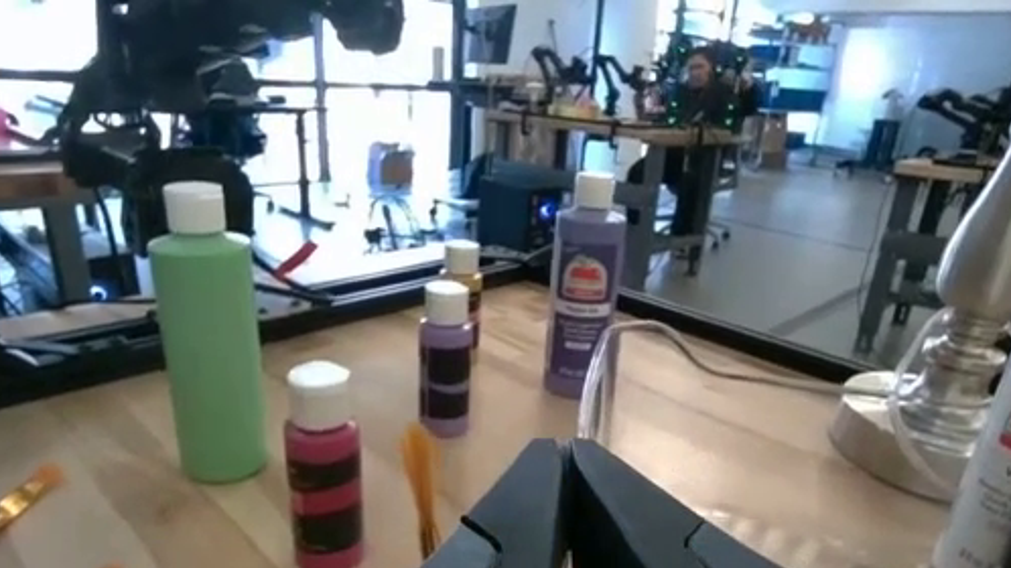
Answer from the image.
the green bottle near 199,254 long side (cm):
16.4
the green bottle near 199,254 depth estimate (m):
0.325
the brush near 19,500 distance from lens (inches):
13.4
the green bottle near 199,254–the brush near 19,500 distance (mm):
163
